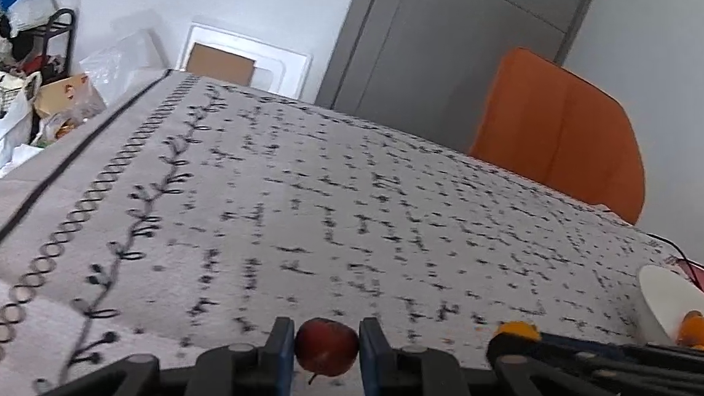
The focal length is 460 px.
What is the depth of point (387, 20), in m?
1.544
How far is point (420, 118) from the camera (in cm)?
175.6
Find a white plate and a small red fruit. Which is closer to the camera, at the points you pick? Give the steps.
White plate: at (663, 302), depth ≈ 34.5 cm
Small red fruit: at (328, 346), depth ≈ 13.4 cm
Depths: 13.4 < 34.5
Answer: small red fruit
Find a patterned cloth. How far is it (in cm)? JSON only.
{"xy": [205, 213], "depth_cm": 25.7}
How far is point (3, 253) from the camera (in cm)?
17.3
